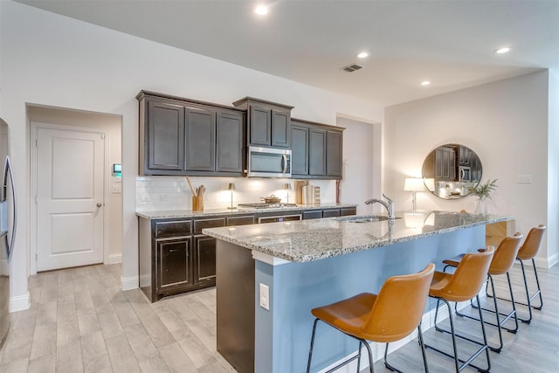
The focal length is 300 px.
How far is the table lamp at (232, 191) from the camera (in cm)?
423.4
